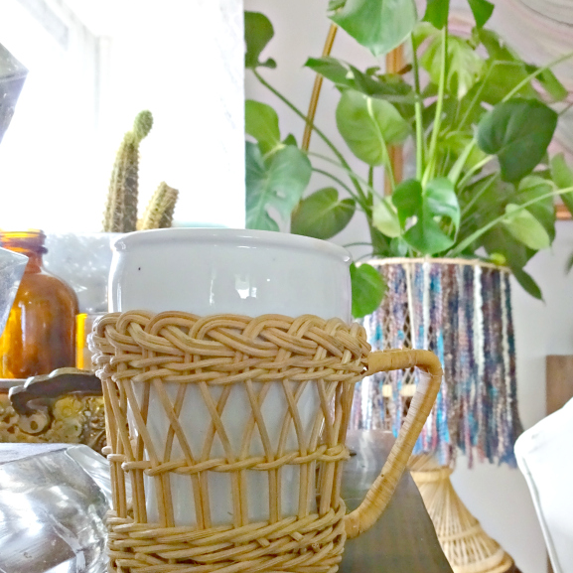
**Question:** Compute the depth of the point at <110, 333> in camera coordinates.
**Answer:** About 288 mm from the camera.

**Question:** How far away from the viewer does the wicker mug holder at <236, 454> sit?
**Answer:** The camera is 291 mm from the wicker mug holder at <236, 454>.

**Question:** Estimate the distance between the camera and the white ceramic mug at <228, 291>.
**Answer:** The depth is 290 mm.

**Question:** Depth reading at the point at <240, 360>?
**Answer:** Around 284 mm.

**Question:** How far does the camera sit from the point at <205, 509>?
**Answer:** Depth: 290 mm.

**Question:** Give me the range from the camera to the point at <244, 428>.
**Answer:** 290 mm.

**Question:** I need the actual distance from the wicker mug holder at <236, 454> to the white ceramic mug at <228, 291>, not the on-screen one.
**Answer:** The distance is about 55 mm.

